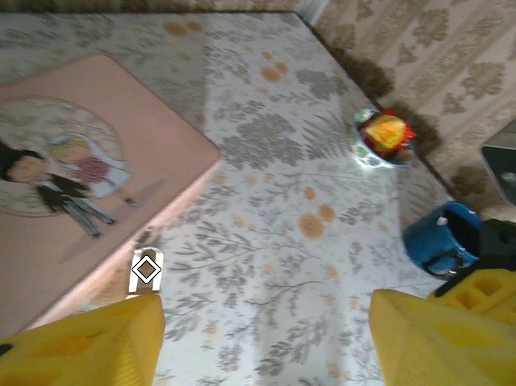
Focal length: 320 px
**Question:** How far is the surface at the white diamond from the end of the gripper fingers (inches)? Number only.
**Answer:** 10

